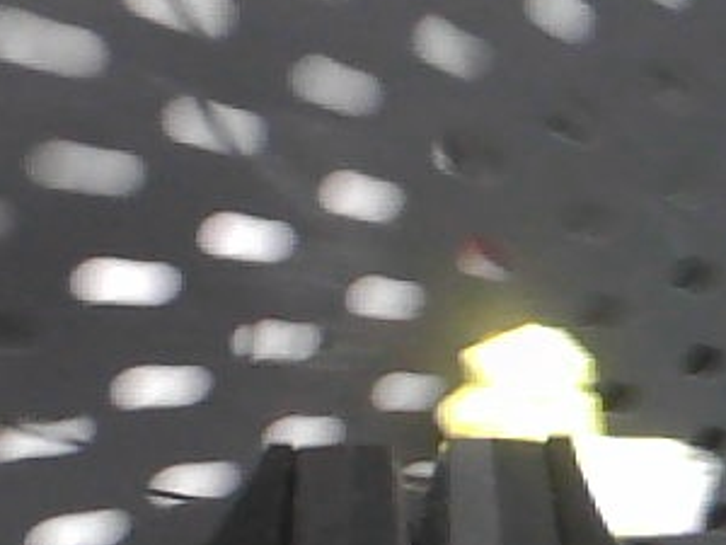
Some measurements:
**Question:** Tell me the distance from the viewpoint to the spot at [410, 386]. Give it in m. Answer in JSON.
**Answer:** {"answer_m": 0.166}

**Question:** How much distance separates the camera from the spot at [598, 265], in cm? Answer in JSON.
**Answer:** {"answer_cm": 16.9}

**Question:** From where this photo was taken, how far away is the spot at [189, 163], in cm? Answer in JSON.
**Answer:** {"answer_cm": 14.5}

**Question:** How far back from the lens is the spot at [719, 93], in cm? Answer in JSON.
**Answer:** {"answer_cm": 16.5}

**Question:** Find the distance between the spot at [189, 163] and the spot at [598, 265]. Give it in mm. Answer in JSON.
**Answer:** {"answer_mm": 61}

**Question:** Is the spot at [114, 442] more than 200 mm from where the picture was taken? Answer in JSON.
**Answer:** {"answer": false}

